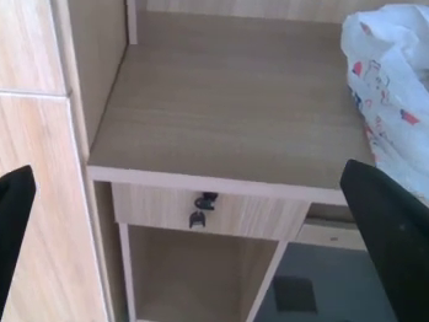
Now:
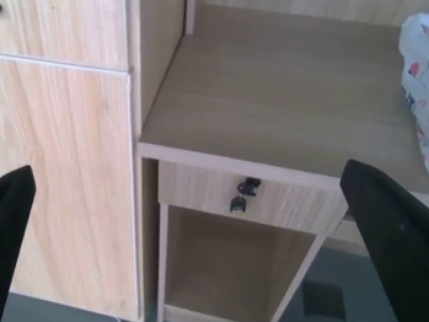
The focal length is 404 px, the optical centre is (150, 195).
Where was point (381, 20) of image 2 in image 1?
[322, 17]
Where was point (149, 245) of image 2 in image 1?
[113, 264]
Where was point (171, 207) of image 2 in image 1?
[130, 226]
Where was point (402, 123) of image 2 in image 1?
[351, 122]
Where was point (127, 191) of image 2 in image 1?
[82, 215]
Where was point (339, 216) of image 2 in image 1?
[299, 222]
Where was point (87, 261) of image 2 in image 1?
[51, 287]
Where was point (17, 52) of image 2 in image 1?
out of view
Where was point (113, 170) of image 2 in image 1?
[65, 195]
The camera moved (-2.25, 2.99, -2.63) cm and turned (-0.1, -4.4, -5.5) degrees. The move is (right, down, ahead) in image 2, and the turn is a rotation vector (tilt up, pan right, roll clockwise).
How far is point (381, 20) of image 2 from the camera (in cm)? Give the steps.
In image 1: (322, 17)
Lens distortion: small
Corrected for the turn = (322, 17) rotated by (0.1, 4.4, 5.5) degrees = (377, 29)
Parallax in y = 29 - 20 = 9 px, too small to triangulate
Depth ≈ 79.6 cm
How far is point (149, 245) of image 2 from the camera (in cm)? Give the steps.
In image 1: (113, 264)
Lens distortion: small
Corrected for the turn = (113, 264) rotated by (0.1, 4.4, 5.5) degrees = (138, 261)
Parallax in y = 261 - 245 = 16 px
Pixels from centre = 261 - 195 = 66 px
Depth = (focal length × move down - pixels from centre × move ahead) / parallax = (404 × 2.99 - 66 × (-2.63)) / 16 = (1207.96 - (-173.58)) / 16 = 1381.54 / 16 = 86.3 cm
